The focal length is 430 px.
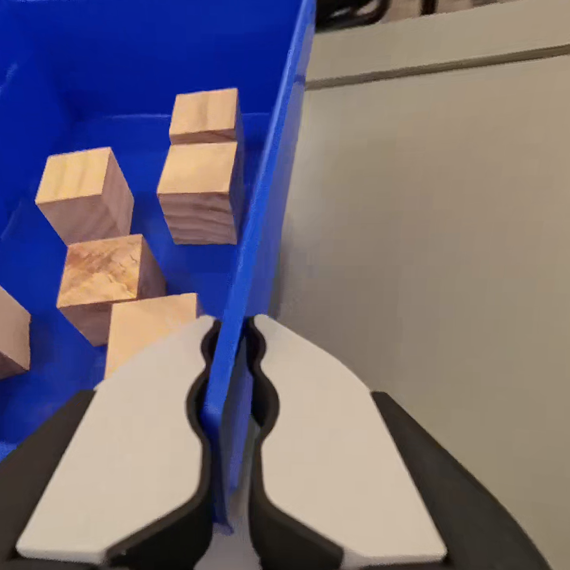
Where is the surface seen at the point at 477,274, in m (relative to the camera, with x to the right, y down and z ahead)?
(0.116, -0.002, 0.282)

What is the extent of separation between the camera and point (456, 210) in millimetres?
331

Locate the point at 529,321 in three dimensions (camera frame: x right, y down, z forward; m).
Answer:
(0.132, 0.024, 0.251)

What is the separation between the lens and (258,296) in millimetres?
146

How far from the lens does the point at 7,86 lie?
0.279 m

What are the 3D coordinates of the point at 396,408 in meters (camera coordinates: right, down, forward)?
(0.023, 0.027, 0.091)

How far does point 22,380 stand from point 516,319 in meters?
0.269

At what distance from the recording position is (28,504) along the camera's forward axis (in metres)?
0.060

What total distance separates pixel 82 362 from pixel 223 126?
15.1cm

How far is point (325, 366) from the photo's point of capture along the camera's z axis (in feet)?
0.335

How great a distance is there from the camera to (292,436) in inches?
3.16

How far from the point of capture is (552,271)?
277mm

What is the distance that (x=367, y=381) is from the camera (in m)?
0.232

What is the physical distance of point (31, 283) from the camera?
0.242 m
